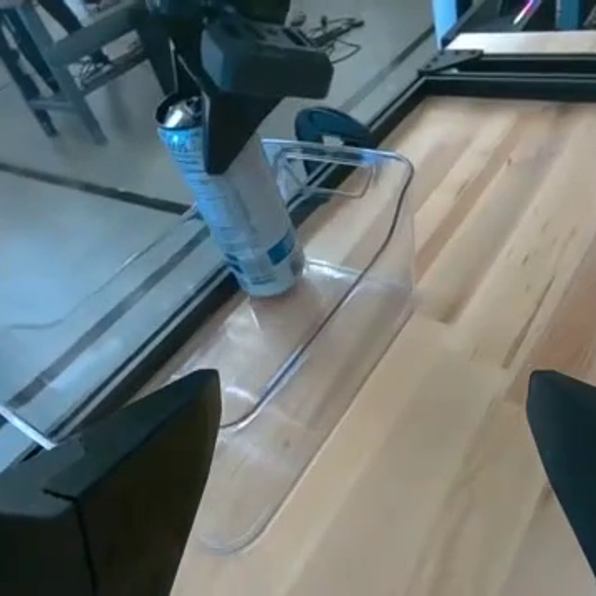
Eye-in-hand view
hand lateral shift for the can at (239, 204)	3 in to the left
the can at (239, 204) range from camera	14 in
